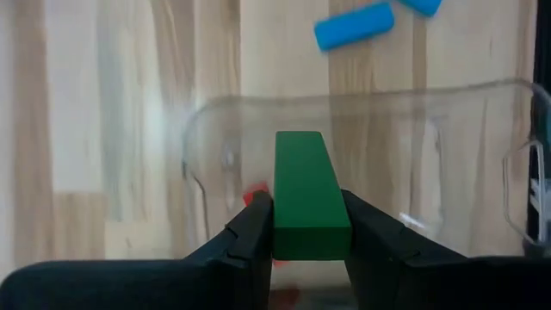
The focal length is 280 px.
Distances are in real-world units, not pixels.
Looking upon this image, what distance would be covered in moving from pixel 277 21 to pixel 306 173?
212 millimetres

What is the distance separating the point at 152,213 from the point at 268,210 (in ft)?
0.721

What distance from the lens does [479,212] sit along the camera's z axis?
1.002 ft

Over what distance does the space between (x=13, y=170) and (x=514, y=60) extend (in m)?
0.514

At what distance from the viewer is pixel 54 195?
0.257 m

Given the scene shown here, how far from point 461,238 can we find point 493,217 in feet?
0.148

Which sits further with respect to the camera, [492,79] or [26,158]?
[492,79]

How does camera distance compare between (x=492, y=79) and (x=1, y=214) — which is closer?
(x=1, y=214)

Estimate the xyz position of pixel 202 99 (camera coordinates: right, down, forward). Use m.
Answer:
(-0.072, -0.056, 0.267)

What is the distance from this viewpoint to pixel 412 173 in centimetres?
29.4

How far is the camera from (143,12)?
0.842 feet

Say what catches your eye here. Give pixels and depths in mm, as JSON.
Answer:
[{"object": "green bar", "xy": [306, 172], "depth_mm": 112}]

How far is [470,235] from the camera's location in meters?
0.306

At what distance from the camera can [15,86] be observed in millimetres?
248

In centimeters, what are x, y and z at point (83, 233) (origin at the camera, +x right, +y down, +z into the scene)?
(-18.5, 7.2, 26.2)

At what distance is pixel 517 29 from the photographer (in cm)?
29.8

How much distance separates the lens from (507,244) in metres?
0.311

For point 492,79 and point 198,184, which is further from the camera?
point 492,79
